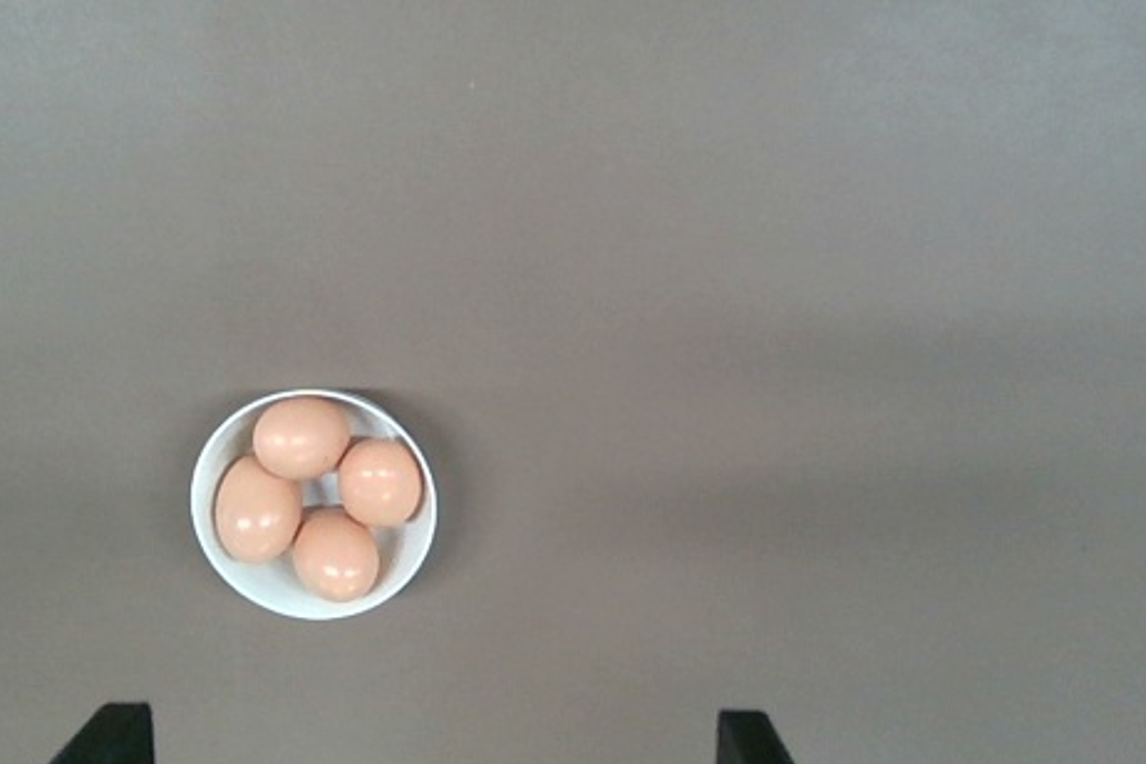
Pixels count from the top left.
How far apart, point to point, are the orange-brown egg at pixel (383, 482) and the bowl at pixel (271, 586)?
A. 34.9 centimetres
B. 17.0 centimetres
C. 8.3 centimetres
C
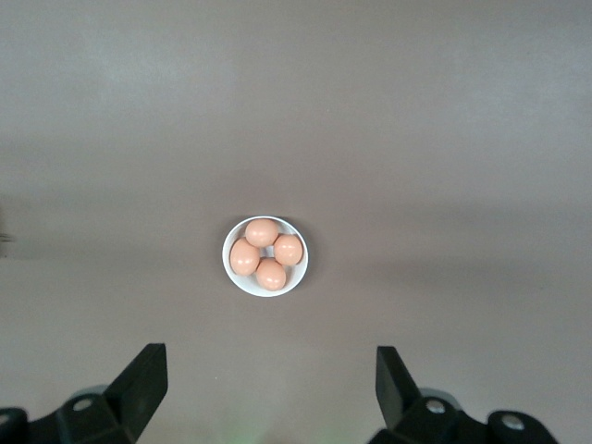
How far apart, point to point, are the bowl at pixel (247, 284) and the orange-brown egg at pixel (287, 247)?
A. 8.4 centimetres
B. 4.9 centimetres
A
